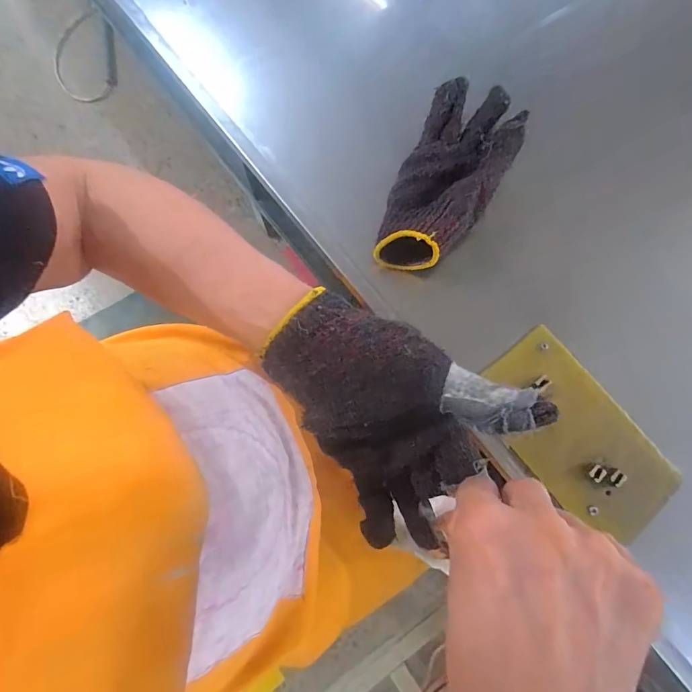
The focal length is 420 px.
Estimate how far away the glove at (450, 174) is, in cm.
37.8
